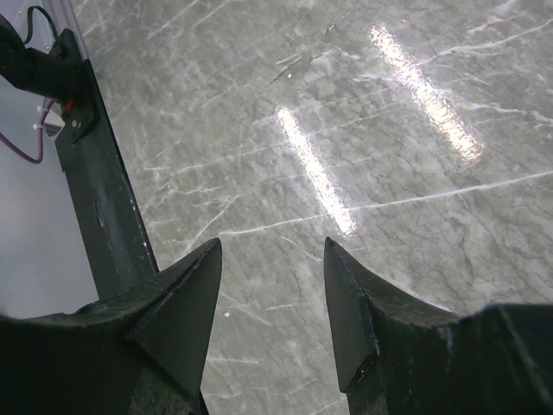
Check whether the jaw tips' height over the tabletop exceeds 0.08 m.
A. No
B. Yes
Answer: B
